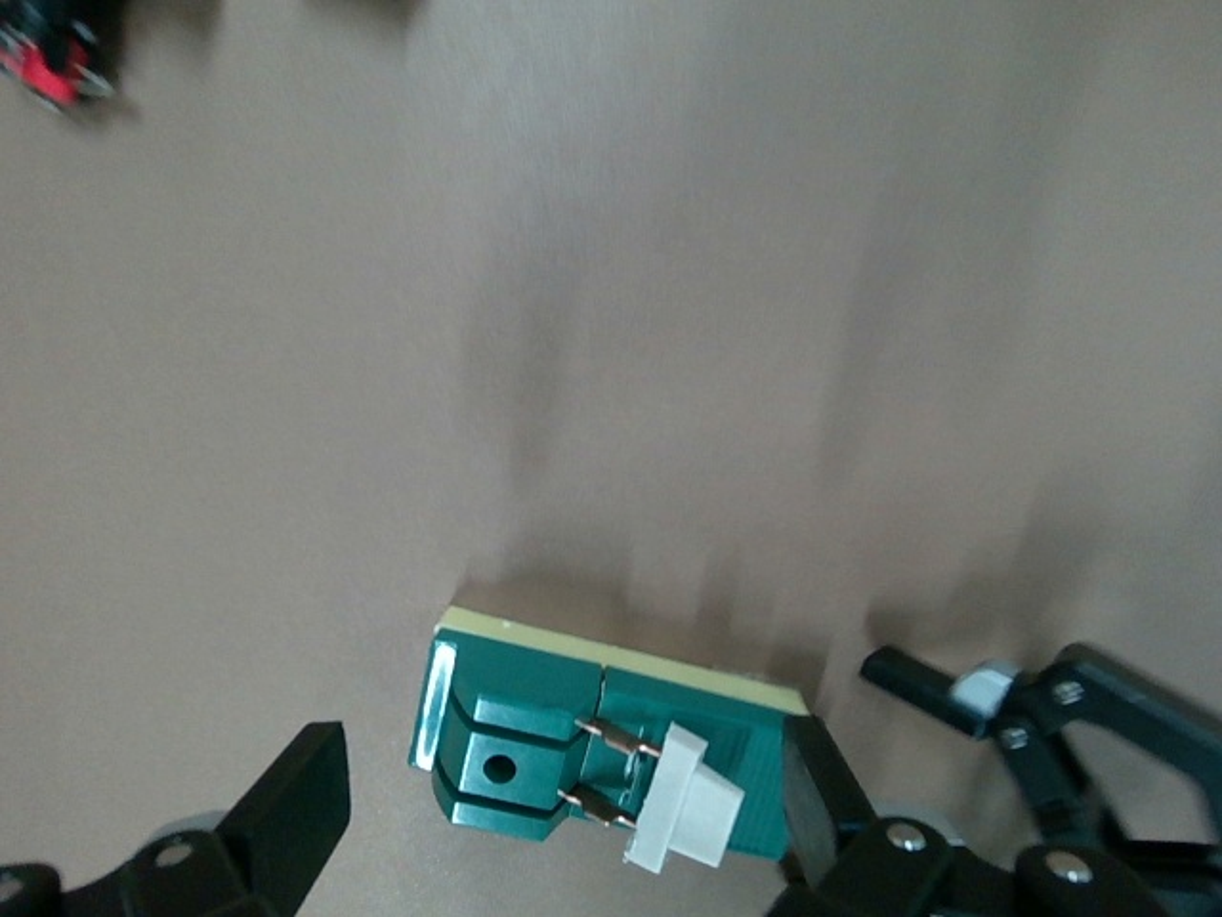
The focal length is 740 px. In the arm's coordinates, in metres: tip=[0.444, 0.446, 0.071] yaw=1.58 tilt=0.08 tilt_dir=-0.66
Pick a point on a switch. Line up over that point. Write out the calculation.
Switch: pixel (684, 801)
Where the gripper would land: (591, 603)
Gap right in the image ≈ 0.027 m
Gap up in the image ≈ -0.036 m
Image right, in the arm's axes = (cos(yaw), sin(yaw)) = (cos(1.58), sin(1.58)) = (-0.009, 1.000)
Image up, in the arm's axes = (-sin(yaw), cos(yaw)) = (-1.000, -0.009)
Move = gap right × image right + gap up × image up = 0.027 × (-0.009, 1.000) + (-0.036) × (-1.000, -0.009) = (0.036, 0.027) m
New position = tip + move = (0.444, 0.446) + (0.036, 0.027) = (0.480, 0.473) m
Distance to move = √(0.036² + 0.027²) = 0.045 m
Lined up to begin with (within 0.02 m)? 0.045 ≥ 0.02, so no
